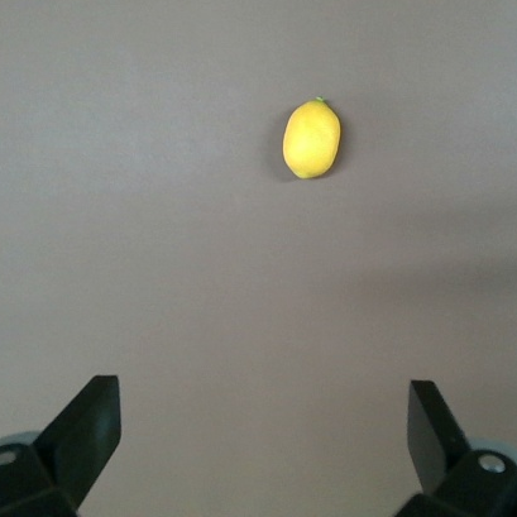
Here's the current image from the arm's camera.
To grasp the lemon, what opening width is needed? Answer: 6.0 centimetres
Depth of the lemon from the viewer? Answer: 52.2 centimetres
